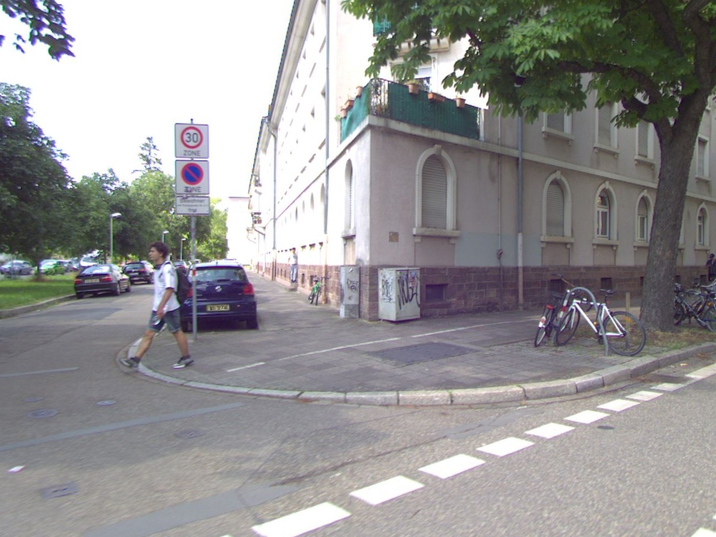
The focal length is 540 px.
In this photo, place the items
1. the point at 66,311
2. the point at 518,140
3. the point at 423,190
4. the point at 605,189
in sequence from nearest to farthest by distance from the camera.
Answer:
the point at 423,190 → the point at 518,140 → the point at 66,311 → the point at 605,189

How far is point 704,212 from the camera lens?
23.9 metres

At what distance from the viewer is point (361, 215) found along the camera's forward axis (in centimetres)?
1210

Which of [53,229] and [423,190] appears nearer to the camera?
[423,190]

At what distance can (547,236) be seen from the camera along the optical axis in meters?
15.3

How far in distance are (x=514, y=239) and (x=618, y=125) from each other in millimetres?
7043

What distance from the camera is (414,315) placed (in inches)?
439

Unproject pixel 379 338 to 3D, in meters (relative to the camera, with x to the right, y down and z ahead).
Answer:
(0.37, 1.14, 9.20)

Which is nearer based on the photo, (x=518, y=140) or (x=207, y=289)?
(x=207, y=289)

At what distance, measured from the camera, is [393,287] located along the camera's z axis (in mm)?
10949

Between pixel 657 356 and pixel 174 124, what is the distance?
336 inches

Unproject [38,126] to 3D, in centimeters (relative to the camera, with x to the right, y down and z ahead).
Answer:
(-1440, -620, 2456)

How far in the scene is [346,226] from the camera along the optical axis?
44.9ft

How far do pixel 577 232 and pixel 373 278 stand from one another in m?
8.44

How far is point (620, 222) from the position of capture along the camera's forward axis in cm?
1827

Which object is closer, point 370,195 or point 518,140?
point 370,195

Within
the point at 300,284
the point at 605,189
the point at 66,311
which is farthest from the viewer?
the point at 300,284

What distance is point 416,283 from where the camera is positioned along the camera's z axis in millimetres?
11199

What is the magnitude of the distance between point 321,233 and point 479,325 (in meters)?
8.23

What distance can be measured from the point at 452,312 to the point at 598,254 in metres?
7.36

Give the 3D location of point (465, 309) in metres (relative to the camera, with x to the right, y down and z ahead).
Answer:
(2.57, 0.94, 13.03)

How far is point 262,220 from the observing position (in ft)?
144

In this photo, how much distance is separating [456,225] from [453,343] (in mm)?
4665
